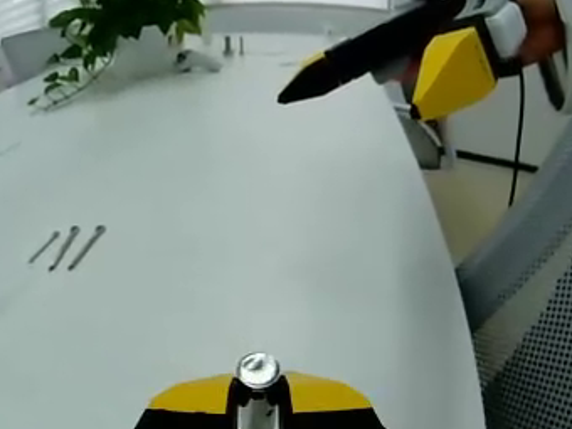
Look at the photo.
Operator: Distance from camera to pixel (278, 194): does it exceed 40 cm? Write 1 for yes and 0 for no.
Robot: 0
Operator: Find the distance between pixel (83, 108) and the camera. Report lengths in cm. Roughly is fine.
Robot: 57 cm or so.
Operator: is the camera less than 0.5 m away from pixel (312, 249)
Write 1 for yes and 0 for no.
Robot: 1
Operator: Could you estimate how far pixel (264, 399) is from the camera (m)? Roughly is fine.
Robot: 0.10 m or so.
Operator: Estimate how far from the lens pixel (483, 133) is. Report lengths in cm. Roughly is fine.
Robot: Roughly 216 cm.
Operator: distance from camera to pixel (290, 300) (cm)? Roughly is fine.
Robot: 21 cm or so.
